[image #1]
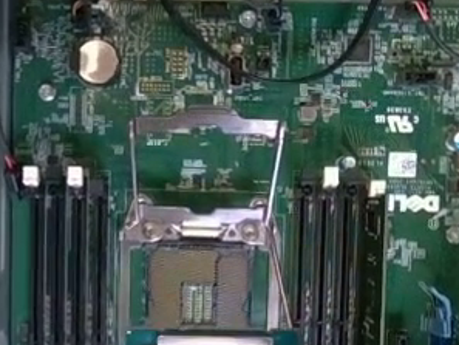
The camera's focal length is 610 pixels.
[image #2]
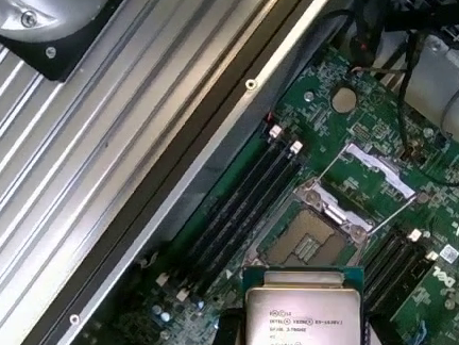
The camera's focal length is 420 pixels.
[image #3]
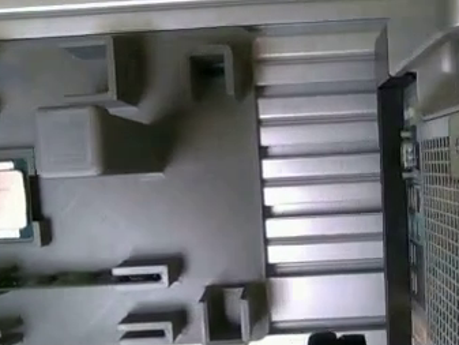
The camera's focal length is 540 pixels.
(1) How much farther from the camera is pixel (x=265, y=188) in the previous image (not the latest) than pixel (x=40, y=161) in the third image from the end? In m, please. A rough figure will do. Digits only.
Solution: 0.05
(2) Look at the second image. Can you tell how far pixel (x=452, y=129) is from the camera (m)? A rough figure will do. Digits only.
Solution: 0.34
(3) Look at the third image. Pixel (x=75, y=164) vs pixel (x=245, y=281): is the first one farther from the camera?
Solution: No.
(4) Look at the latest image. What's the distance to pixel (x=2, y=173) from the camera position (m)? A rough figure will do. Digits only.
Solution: 0.35
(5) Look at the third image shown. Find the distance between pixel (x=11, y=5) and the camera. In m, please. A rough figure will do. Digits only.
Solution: 0.37
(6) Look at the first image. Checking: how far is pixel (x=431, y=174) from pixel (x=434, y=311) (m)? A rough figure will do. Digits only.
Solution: 0.06
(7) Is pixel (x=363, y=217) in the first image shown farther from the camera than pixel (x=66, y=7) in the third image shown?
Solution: No.
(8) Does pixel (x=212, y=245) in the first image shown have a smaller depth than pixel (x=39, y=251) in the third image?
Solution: Yes.
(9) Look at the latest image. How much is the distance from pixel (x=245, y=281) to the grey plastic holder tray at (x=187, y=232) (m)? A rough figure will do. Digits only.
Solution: 0.05
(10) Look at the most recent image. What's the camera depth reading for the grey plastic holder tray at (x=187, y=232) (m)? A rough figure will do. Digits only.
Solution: 0.35
